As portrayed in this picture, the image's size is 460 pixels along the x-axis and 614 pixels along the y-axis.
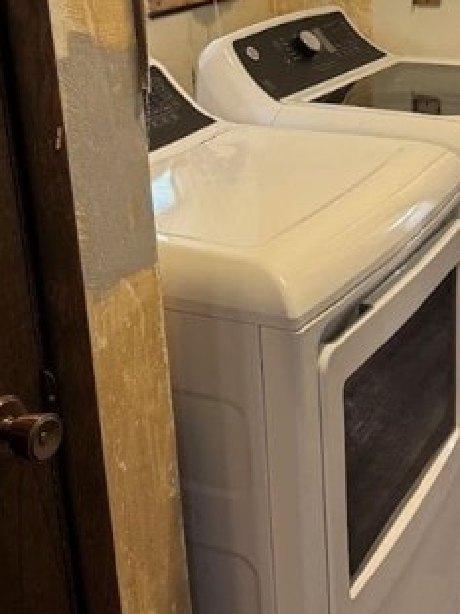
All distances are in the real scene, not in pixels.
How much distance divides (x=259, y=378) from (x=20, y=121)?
0.46 meters

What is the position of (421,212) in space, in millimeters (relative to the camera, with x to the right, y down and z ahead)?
(280, -138, 1422)

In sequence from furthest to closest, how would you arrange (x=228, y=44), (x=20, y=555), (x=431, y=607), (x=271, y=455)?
(x=228, y=44) > (x=431, y=607) > (x=271, y=455) > (x=20, y=555)

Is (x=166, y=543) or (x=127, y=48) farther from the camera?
(x=166, y=543)

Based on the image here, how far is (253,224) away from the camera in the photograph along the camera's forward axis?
51.4 inches

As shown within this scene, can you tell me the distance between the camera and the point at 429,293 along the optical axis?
1.48m

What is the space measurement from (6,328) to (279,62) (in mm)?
1318

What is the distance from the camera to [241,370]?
1.24 m

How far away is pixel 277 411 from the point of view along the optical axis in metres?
1.22

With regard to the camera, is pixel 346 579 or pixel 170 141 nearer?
pixel 346 579

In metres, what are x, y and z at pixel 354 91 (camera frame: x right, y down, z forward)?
(0.27, -0.46, 2.07)

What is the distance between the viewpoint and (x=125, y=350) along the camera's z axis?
45.8 inches

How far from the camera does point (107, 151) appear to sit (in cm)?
106

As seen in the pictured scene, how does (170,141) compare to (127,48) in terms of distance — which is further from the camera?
(170,141)

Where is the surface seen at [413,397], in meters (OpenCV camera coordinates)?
(0.29, 0.14, 1.55)

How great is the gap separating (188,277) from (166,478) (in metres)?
0.25

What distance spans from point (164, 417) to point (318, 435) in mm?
189

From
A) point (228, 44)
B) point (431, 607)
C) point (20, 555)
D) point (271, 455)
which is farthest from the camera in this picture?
point (228, 44)

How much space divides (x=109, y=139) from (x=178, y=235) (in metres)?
0.25

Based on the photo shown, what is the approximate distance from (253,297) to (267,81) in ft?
3.11

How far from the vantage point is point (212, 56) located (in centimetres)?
201

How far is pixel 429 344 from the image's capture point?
1.57m

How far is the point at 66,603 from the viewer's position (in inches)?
43.2
